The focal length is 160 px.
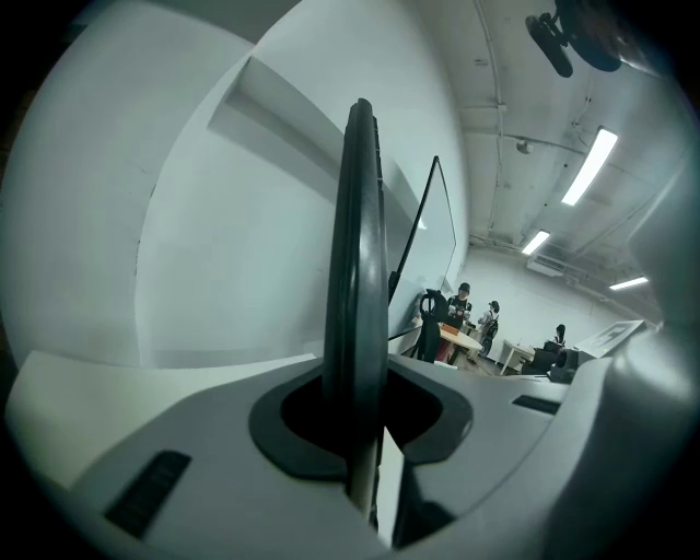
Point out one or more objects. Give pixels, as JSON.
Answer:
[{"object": "keyboard", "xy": [358, 273]}]

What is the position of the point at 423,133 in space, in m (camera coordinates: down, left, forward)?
(-0.828, -0.412, 0.734)

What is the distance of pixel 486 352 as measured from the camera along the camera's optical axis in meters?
3.235

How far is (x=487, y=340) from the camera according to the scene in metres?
3.106

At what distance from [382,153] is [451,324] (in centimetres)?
221.9

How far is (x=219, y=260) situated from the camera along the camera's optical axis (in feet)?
1.358

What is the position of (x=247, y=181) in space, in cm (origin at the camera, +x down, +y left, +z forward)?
(-28.3, 30.9, 40.0)

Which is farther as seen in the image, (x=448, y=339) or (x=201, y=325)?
(x=448, y=339)

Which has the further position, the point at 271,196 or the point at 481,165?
the point at 481,165

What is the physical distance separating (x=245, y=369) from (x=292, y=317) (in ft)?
1.097

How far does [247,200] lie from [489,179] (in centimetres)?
306.9

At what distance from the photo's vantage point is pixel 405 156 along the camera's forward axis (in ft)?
2.189

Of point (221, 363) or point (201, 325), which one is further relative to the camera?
point (221, 363)

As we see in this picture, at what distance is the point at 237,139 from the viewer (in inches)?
12.91

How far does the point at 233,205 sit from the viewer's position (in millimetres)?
395

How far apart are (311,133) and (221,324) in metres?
0.710

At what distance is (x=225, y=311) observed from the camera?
1.534 feet

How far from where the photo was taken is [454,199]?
161.9cm
